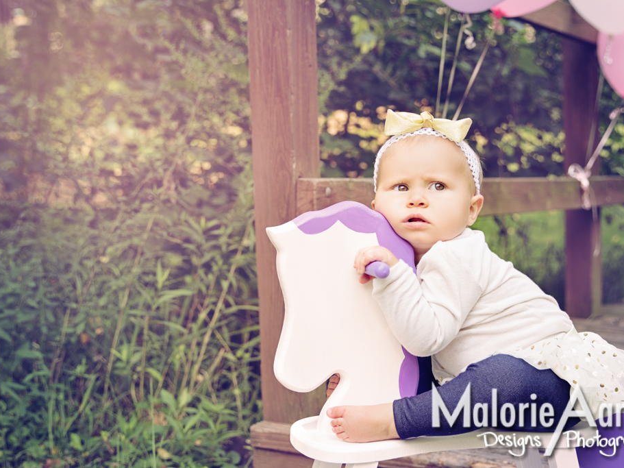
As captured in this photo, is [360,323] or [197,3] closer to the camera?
[360,323]

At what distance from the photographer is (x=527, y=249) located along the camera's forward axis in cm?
365

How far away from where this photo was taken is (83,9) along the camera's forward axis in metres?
3.15

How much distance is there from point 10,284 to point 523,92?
2501 millimetres

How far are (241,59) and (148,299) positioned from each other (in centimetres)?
102

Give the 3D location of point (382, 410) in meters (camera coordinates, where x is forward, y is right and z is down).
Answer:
(1.01, 0.13, 0.32)

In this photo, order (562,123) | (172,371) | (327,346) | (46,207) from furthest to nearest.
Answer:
(562,123), (46,207), (172,371), (327,346)

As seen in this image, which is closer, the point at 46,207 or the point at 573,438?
the point at 573,438

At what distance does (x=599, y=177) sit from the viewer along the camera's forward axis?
118 inches

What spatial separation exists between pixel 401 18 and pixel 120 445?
75.7 inches

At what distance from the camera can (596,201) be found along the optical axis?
113 inches

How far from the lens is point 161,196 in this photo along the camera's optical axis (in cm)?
205

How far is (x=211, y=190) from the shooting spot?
225 centimetres

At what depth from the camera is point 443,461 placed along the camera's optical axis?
1.51 m

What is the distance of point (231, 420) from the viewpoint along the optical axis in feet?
6.25

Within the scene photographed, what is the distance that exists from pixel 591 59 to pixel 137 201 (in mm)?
2475

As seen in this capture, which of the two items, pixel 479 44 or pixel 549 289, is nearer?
pixel 479 44

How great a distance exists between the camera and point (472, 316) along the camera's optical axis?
3.65 ft

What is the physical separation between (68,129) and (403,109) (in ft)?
4.69

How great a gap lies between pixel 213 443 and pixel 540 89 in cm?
253

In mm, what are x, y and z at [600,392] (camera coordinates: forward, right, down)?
(1040, 535, 295)

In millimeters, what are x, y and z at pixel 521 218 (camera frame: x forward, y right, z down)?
(3914, 1459, -110)

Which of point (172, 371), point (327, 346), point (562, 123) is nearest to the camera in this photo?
point (327, 346)
